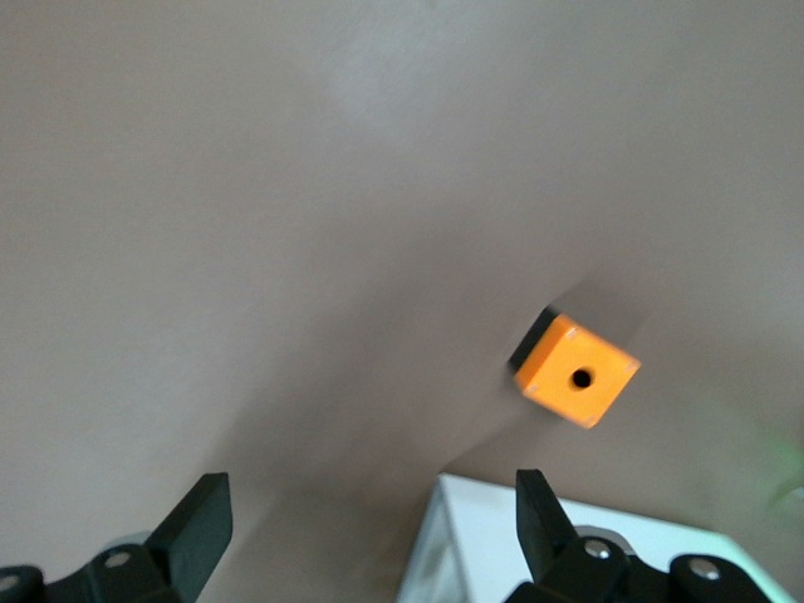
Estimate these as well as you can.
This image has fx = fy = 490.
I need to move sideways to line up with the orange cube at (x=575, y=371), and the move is 0.17 m right.
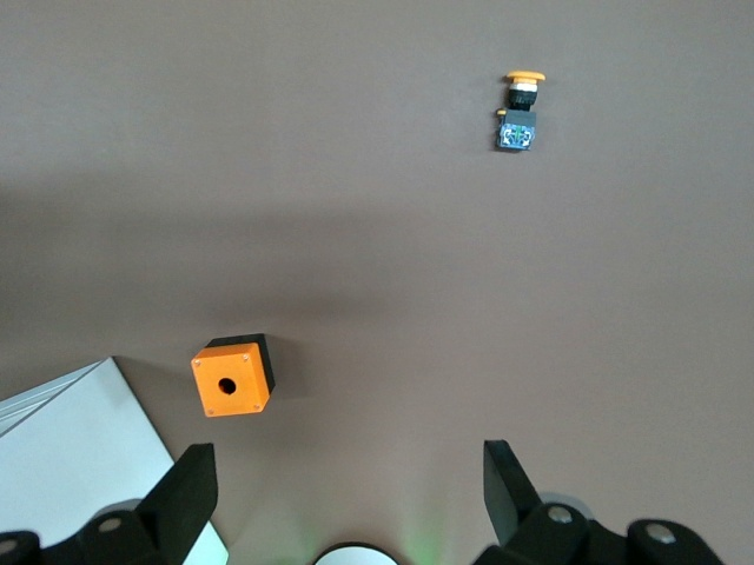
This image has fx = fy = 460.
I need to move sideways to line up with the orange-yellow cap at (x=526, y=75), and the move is 0.16 m right.
